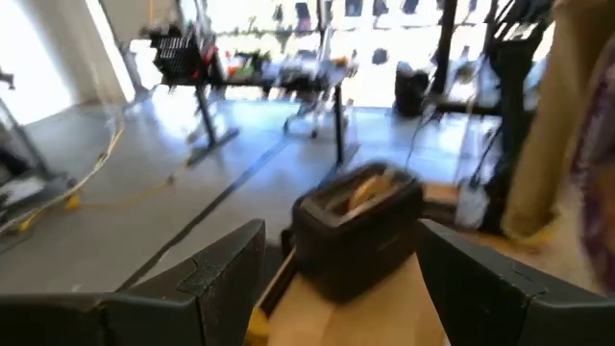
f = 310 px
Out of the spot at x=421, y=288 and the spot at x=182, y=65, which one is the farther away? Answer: the spot at x=182, y=65
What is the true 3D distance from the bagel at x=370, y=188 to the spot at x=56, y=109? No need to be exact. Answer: approximately 15 ft
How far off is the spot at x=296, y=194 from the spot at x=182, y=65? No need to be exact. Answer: approximately 4 ft
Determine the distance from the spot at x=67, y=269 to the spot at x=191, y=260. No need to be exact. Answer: approximately 8 ft
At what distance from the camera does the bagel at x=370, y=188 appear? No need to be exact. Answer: approximately 2 ft
